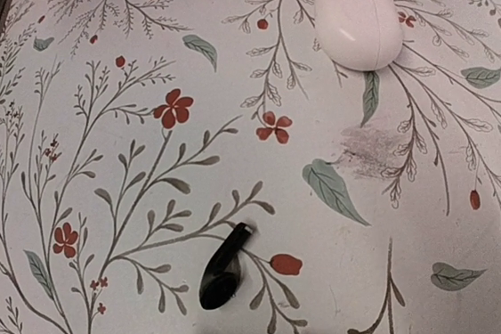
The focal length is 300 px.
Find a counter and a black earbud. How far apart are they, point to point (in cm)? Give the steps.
Counter: pixel (409, 260), depth ≈ 9.8 cm
Black earbud: pixel (221, 272), depth ≈ 10.7 cm
Difference in the image plane ≈ 7.0 cm
Depth difference = 10.7 - 9.8 = 0.9 cm
Total distance = √(difference in the image plane² + depth difference²) = √(7.0² + 0.9²) = 7.1 cm
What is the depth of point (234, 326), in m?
0.10
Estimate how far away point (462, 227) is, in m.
0.10
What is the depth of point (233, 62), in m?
0.13
